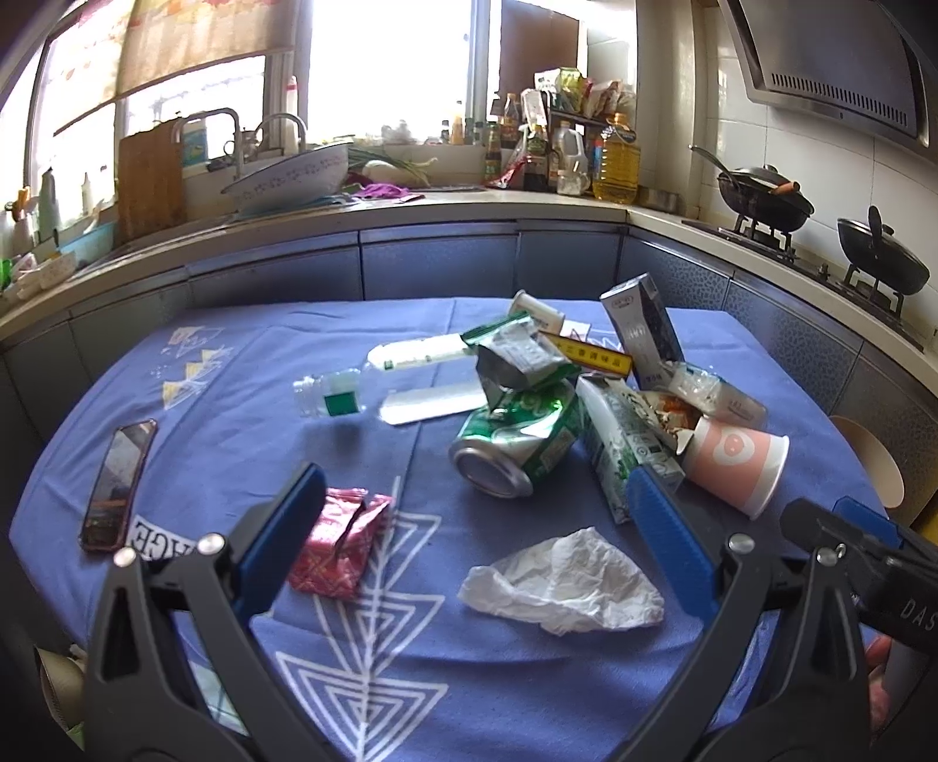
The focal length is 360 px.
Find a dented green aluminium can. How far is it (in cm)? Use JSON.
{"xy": [503, 451], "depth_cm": 22.1}
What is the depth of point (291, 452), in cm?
28.4
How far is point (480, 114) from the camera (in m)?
1.16
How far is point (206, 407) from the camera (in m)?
0.32
